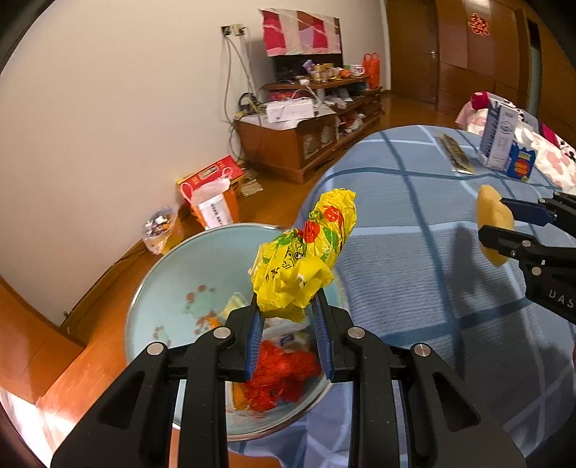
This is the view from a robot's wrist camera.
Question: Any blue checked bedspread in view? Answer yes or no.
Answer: Yes

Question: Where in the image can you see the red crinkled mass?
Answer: column 281, row 378

